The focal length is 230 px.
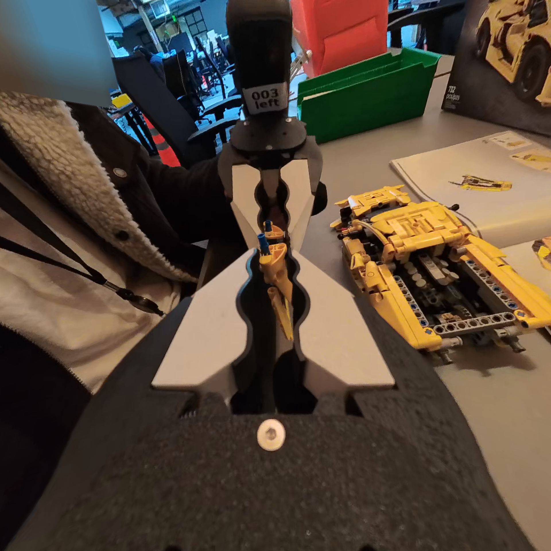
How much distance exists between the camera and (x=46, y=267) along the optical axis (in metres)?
0.229

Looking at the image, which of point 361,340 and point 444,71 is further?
point 444,71

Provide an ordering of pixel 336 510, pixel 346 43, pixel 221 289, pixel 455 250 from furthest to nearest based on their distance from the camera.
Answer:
pixel 346 43
pixel 455 250
pixel 221 289
pixel 336 510

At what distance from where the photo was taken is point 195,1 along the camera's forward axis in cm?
448.5

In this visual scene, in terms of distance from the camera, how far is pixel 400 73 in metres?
0.471

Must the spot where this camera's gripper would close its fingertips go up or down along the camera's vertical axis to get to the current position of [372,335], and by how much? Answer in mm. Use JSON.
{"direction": "down", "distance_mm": 35}

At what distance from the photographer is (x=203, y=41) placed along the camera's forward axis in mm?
4481

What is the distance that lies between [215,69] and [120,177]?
423.6 cm

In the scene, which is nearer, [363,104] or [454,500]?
[454,500]

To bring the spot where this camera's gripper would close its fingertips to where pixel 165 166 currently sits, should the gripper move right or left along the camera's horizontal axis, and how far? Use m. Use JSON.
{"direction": "left", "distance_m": 0.180}

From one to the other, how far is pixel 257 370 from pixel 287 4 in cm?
27.5

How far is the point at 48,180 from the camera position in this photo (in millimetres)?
227

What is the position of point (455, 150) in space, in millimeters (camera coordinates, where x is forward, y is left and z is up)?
(401, -313, 216)

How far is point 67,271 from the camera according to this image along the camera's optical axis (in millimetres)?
243

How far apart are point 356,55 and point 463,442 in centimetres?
122.2

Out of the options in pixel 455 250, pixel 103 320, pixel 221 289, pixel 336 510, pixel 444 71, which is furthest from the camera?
pixel 444 71

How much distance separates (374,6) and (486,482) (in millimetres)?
1258

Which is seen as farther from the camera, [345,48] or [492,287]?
[345,48]

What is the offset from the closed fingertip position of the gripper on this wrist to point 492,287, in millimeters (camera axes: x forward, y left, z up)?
(36, -178, -25)

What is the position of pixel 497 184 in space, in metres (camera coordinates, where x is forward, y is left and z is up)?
(0.313, -0.301, 0.123)

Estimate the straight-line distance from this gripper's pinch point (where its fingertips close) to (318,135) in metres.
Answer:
0.542

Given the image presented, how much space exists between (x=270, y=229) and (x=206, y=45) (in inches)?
243.84

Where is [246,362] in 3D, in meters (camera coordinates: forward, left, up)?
(0.072, 0.009, -0.027)

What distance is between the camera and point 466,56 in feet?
1.433

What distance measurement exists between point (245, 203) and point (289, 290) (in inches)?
3.27

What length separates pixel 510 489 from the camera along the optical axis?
14.5 cm

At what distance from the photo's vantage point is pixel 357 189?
1.344 ft
